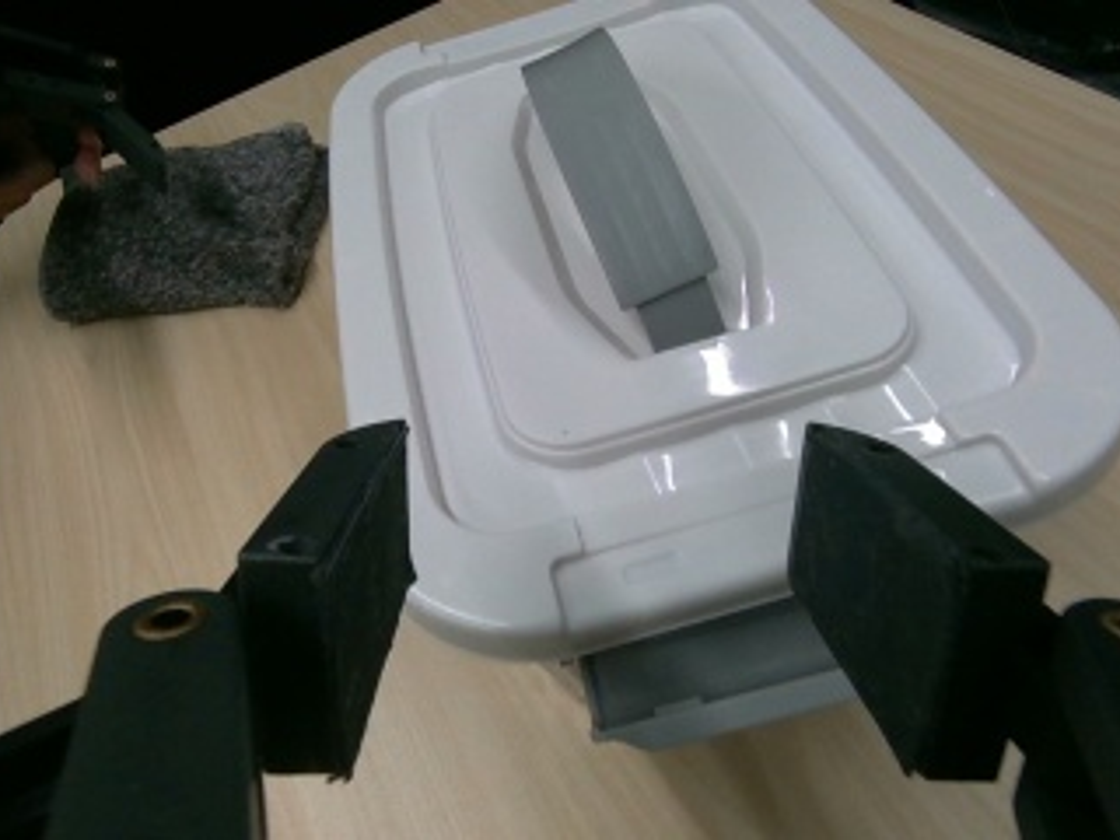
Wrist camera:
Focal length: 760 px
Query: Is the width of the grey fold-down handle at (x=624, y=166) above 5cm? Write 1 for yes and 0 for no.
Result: 0
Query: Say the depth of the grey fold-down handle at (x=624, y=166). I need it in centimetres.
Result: 18.1cm or so.
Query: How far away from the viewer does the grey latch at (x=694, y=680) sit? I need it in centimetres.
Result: 15.8cm from the camera.
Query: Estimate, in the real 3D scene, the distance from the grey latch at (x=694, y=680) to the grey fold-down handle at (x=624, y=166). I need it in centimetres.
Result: Somewhere around 11.7cm.
